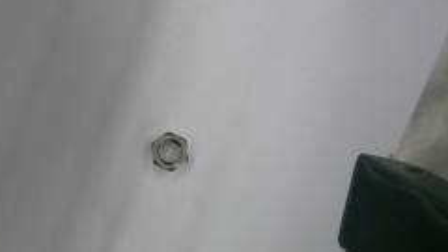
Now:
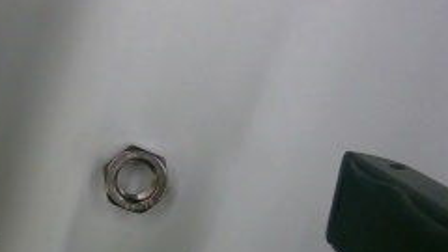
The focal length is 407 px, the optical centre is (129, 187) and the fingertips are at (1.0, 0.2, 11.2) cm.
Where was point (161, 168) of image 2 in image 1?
[184, 145]
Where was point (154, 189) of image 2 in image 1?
[180, 156]
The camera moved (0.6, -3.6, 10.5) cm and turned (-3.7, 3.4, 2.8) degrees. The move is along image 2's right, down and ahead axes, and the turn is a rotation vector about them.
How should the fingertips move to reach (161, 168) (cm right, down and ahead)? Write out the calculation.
In image 1: (184, 145)
Lens distortion: small
Without the rotation = (184, 145) rotated by (3.7, -3.4, -2.8) degrees = (157, 116)
Shift in y = 116 - 168 = -52 px
Pixels from centre = 116 - 187 = -71 px
Depth = (focal length * move down - pixels from centre * move ahead) / shift = (407 * (-3.6) - (-71) * 10.5) / (-52) = (-1465.2 - (-745.5)) / (-52) = -719.7 / (-52) = 13.8 cm
Right of the camera = (x - centre x) * depth / focal length = (161 - 129) * 13.8 / 407 = 1.1 cm
Down from the camera = (y - centre y) * depth / focal length = (168 - 187) * 13.8 / 407 = -0.6 cm
From the fingertips = (right, down, depth) - fingertips = (1.1, -0.6, 13.8) - (1.0, 0.2, 11.2) = (0.1, -0.8, 2.6) cm
Between the fingers? no
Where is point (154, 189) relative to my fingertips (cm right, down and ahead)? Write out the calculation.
In image 1: (180, 156)
Lens distortion: small
Without the rotation = (180, 156) rotated by (3.7, -3.4, -2.8) degrees = (154, 128)
Shift in y = 128 - 189 = -61 px
Pixels from centre = 128 - 187 = -59 px
Depth = (focal length * move down - pixels from centre * move ahead) / shift = (407 * (-3.6) - (-59) * 10.5) / (-61) = (-1465.2 - (-619.5)) / (-61) = -845.7 / (-61) = 13.9 cm
Right of the camera = (x - centre x) * depth / focal length = (154 - 129) * 13.9 / 407 = 0.9 cm
Down from the camera = (y - centre y) * depth / focal length = (189 - 187) * 13.9 / 407 = 0.1 cm
From the fingertips = (right, down, depth) - fingertips = (0.9, 0.1, 13.9) - (1.0, 0.2, 11.2) = (-0.1, -0.1, 2.7) cm
Between the fingers? no
